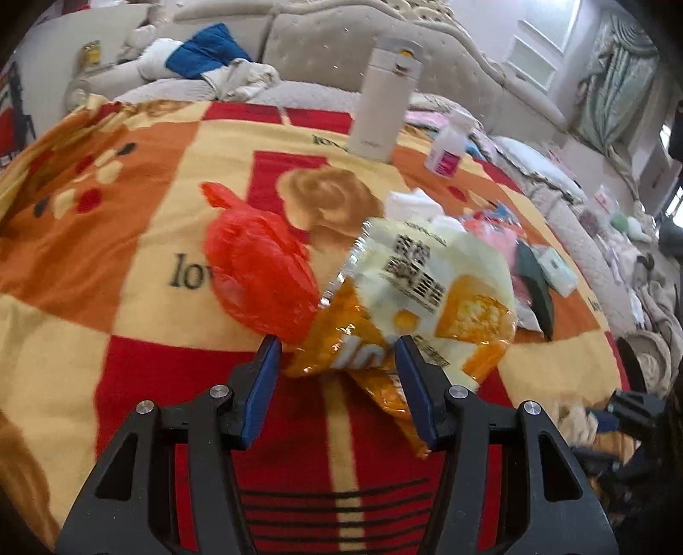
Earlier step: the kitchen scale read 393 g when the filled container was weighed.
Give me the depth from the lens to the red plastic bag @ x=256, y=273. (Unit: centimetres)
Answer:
11.1 cm.
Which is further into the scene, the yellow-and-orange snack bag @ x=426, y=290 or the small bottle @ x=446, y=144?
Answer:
The small bottle.
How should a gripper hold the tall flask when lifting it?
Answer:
Grip it firmly around the middle of its body and keep it upright so that it doesn't tip or spill.
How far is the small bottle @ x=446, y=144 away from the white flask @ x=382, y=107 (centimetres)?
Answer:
11.7 cm.
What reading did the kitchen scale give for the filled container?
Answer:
The scale read 393 g.
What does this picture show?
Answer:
A two-fingered black gripper faces a bed or sofa covered with a colourful patterned blanket, on which lie a shiny wrapper, a red plastic bag, a white flask and other small items.
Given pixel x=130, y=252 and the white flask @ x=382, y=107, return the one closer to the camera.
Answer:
Pixel x=130, y=252.
